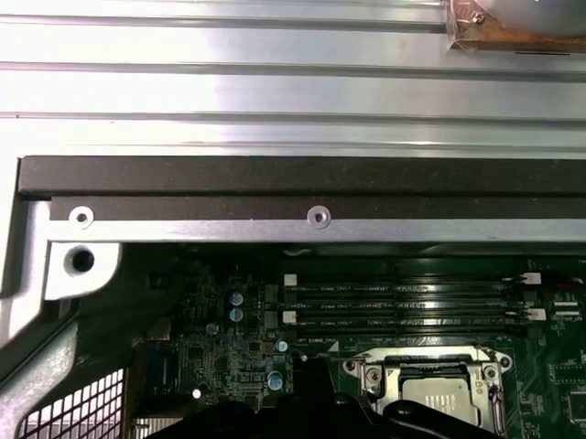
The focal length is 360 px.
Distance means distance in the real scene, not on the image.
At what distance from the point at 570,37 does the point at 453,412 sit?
0.29m

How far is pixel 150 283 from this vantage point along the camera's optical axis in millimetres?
135

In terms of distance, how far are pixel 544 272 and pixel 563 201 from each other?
0.17m

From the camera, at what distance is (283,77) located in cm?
26.8

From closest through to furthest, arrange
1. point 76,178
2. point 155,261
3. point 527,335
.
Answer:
point 76,178 < point 155,261 < point 527,335

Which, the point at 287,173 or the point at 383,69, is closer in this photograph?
the point at 287,173

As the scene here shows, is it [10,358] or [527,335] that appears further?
[527,335]

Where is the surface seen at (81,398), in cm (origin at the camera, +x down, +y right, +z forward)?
(6.8, -8.3, 14.0)

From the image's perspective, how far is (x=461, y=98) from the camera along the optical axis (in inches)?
10.78

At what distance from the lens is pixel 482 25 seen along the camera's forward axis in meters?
0.27

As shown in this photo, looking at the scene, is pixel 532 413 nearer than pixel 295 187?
No

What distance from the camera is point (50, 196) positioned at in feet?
0.28

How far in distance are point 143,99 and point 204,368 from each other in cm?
18.9

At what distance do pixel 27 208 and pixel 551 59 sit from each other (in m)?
0.35

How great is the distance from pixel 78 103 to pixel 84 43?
1.92 inches

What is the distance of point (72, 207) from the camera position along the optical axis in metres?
0.09

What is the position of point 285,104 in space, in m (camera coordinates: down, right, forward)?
(-0.087, -0.006, 0.263)

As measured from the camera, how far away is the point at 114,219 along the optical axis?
0.279 feet

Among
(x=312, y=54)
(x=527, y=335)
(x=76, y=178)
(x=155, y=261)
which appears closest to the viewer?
(x=76, y=178)

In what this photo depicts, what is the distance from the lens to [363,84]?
0.889ft

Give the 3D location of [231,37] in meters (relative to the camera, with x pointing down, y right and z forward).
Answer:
(-0.141, -0.047, 0.271)

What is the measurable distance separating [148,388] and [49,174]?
0.15 m

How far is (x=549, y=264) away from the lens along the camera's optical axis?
232 mm
